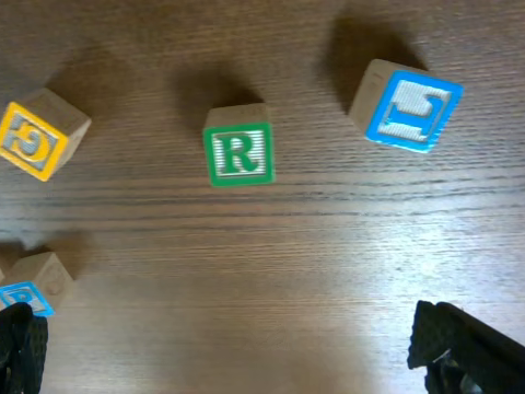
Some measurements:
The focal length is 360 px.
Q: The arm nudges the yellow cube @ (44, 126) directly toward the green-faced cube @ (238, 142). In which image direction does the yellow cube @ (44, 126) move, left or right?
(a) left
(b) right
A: b
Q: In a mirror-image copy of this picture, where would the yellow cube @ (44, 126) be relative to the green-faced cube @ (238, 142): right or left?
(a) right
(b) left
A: a
